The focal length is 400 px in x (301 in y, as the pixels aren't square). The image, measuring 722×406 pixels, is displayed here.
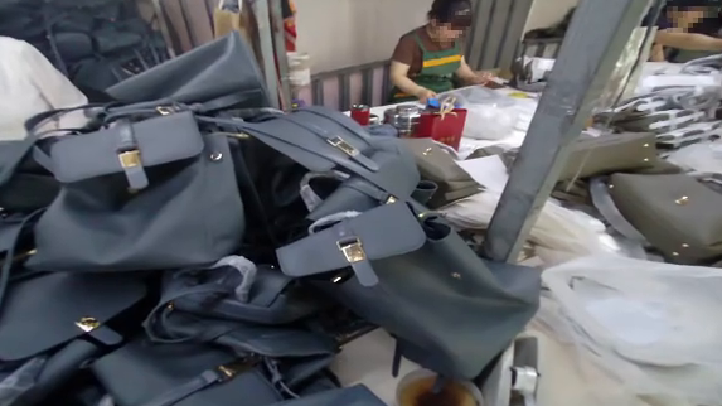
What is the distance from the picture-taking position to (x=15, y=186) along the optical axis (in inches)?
25.15

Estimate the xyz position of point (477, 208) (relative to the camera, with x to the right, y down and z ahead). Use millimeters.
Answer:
(244, 16, 854)

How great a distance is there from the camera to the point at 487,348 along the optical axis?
528 mm

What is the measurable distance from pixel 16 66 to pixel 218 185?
3.711ft

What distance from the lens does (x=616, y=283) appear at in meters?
0.772

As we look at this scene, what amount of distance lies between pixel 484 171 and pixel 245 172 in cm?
61.0

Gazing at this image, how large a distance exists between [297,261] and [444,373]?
29.5cm

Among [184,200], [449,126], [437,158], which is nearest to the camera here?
[184,200]

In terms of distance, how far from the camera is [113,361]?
1.482ft

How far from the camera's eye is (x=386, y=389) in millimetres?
564

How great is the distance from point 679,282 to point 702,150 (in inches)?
35.45

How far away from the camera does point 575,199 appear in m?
1.066

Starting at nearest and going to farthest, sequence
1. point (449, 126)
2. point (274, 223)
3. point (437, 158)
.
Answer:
point (274, 223)
point (437, 158)
point (449, 126)

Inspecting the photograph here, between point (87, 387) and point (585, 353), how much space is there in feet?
2.298

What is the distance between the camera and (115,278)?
23.67 inches

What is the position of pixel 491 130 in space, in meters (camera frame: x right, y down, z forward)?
(0.499, -0.371, 1.574)

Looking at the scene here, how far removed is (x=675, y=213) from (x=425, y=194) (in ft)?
1.854

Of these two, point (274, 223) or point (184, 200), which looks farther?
point (274, 223)

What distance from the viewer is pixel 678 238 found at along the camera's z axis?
0.831m

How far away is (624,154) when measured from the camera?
0.962 metres

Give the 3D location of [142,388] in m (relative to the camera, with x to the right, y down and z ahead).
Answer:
(-0.250, 0.282, 0.432)
